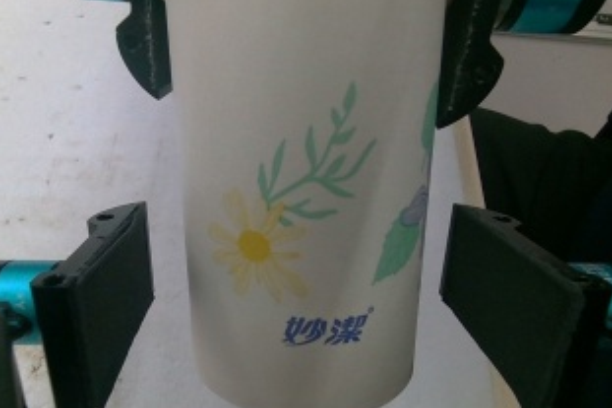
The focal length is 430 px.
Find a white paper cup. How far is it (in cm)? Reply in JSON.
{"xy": [307, 62], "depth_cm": 5.3}
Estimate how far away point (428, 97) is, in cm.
6.2
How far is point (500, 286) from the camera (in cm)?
8.2
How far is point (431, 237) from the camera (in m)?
0.186
